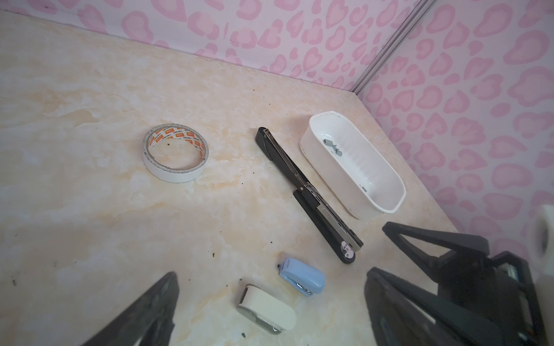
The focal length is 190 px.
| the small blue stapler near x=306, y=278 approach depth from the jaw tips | 11.0cm |
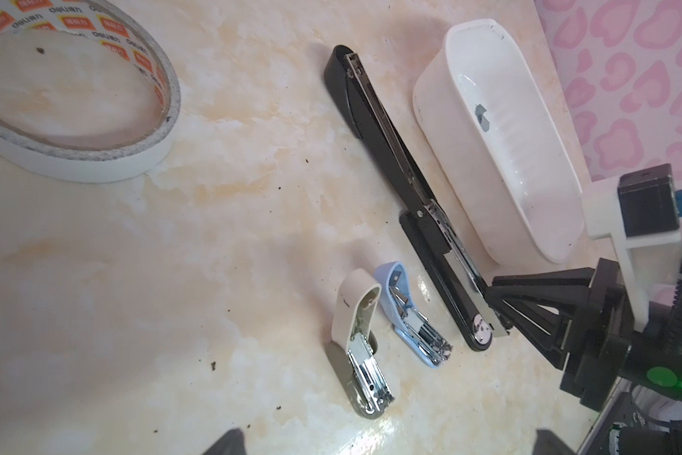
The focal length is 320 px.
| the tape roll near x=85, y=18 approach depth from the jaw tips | 14.9cm |
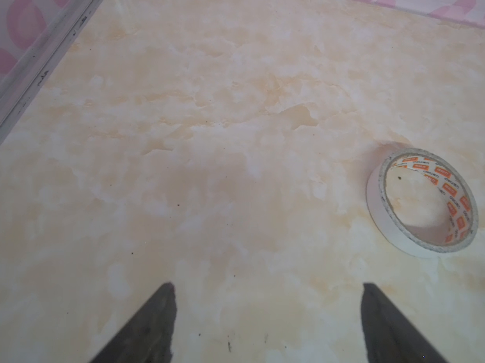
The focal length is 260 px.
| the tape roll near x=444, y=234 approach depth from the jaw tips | 12.1cm |
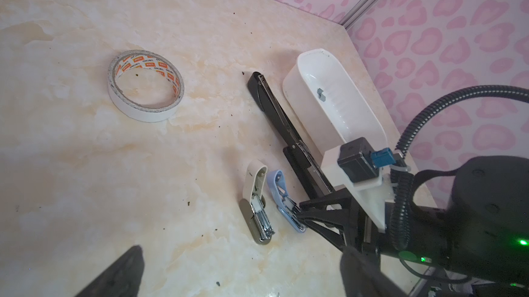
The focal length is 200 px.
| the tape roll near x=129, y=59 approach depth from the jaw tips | 22.6cm |
